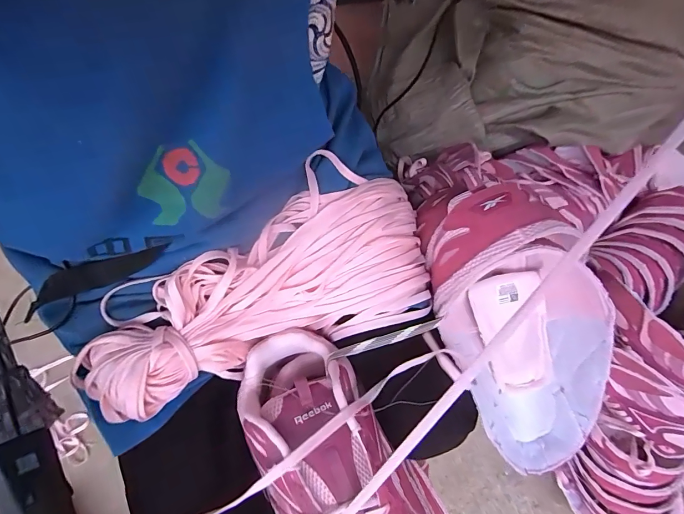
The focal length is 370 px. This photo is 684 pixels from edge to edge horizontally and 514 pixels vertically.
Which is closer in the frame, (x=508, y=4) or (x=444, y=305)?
(x=444, y=305)

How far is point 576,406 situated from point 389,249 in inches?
9.92

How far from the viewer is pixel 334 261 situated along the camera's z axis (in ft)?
1.125

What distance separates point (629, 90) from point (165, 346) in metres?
0.849

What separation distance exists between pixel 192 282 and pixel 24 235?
12.0 cm

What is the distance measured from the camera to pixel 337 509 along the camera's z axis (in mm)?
280

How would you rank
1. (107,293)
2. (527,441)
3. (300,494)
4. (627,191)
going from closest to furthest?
(300,494)
(107,293)
(527,441)
(627,191)

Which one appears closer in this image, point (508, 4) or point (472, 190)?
point (472, 190)

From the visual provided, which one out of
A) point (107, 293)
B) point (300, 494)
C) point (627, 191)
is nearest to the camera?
point (300, 494)

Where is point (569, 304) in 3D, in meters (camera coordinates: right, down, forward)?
(0.223, 0.047, 0.358)

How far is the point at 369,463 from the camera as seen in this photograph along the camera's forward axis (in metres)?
0.287

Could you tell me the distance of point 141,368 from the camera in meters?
0.296

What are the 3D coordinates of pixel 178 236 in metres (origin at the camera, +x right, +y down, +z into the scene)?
(-0.129, -0.016, 0.293)

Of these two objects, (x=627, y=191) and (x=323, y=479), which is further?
(x=627, y=191)

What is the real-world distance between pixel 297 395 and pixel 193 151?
0.210m

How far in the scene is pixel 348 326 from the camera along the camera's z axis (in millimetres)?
355

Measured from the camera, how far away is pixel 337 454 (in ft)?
0.970

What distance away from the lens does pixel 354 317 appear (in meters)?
0.350

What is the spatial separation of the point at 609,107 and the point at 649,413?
0.512 m

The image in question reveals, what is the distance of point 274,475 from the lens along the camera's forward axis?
0.910 feet

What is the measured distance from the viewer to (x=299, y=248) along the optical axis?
348 mm

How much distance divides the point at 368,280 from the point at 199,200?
0.526 ft

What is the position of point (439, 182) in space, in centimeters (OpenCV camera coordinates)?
(12.5, -9.4, 47.3)
